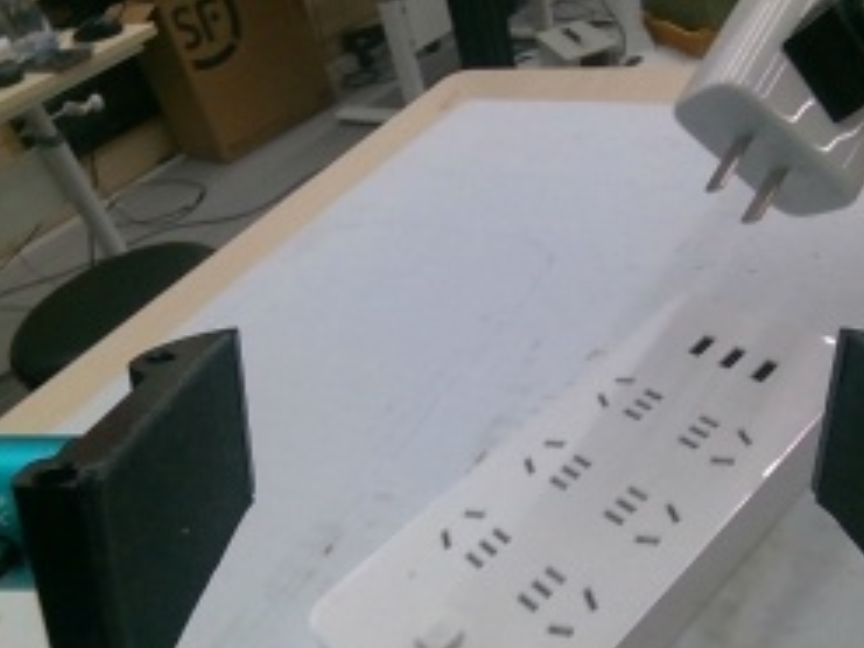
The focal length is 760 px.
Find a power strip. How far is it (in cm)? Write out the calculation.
Position in the image: (582, 530)
Opposite edges: (526, 428), (688, 621)
Apparent span = √((688 − 526)² + (621 − 428)²) = 252 px
Physical span ≈ 9.0 cm
Distance = focal length × physical span / apparent span = 760 × 9.0 / 252 = 27.1 cm
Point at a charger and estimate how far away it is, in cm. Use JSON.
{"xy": [781, 92], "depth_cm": 17.5}
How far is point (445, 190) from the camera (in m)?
0.539
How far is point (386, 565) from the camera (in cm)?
26.1
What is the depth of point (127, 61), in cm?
259.2
